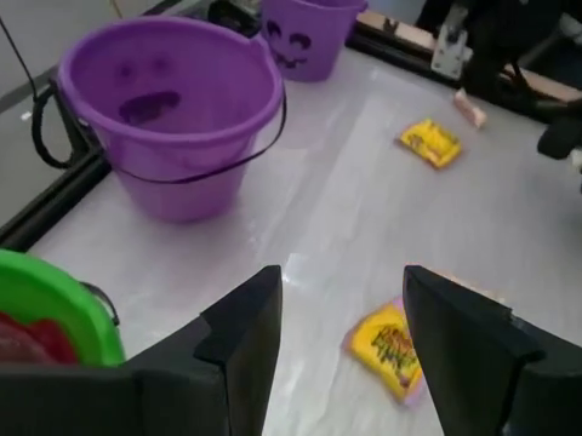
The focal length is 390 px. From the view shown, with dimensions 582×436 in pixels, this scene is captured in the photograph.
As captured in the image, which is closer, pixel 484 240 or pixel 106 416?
pixel 106 416

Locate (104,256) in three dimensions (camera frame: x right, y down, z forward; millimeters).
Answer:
(-163, 34, 351)

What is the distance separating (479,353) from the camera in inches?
2.64

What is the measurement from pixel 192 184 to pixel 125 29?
0.486 ft

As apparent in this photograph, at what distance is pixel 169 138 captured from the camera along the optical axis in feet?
0.864

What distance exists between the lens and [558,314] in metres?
0.391

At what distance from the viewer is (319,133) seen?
50.8 centimetres

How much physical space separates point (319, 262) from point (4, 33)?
85.83 inches

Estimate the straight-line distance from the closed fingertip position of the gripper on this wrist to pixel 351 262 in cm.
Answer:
28.6

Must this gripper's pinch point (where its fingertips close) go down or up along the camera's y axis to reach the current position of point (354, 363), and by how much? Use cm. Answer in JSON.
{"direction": "down", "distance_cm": 10.3}

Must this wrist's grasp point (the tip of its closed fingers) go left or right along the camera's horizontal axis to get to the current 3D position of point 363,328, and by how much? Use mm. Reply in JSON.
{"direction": "right", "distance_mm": 47}

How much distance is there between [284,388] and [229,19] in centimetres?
54.8

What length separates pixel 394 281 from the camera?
38.4 centimetres

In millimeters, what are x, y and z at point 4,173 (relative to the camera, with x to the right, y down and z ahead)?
(-982, -152, 1382)

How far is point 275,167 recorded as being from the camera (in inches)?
17.95

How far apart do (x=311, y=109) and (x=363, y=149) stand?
0.095m

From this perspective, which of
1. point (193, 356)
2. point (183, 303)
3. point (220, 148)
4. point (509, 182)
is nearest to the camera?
point (193, 356)

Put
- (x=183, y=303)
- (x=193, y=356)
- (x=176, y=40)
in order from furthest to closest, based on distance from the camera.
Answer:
1. (x=176, y=40)
2. (x=183, y=303)
3. (x=193, y=356)

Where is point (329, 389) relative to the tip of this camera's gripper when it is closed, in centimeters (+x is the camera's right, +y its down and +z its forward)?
(1.6, 11.7, 20.2)

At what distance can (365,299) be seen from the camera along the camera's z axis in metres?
0.367

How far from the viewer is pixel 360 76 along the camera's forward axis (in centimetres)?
61.2

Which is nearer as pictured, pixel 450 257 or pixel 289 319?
pixel 289 319

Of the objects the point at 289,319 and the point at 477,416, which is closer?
the point at 477,416

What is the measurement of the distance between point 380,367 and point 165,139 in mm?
238

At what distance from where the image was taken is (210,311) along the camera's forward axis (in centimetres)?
7.9

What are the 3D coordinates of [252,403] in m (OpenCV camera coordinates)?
(-0.007, 0.036, 0.075)

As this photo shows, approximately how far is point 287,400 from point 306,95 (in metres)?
0.406
